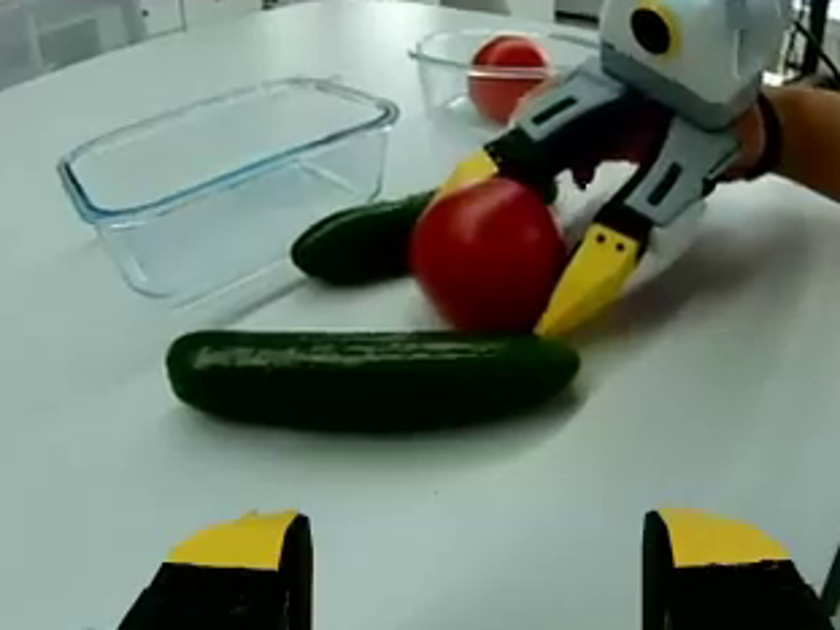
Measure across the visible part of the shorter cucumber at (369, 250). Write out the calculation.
True size: about 3.9 cm
Endpoints: (360, 207), (376, 281)
Size in pixels = sqrt((376 - 360)^2 + (281 - 207)^2) = 76 px
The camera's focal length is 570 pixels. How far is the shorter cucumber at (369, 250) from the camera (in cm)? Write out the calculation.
Distance from the camera = focal length * true size / size in pixels = 570 * 3.9 / 76 = 29.2 cm
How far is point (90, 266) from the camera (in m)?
0.290
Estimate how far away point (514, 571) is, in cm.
15.3
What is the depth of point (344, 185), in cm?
33.3
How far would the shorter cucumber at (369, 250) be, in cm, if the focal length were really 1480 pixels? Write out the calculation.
Distance from the camera = focal length * true size / size in pixels = 1480 * 3.9 / 76 = 75.9 cm
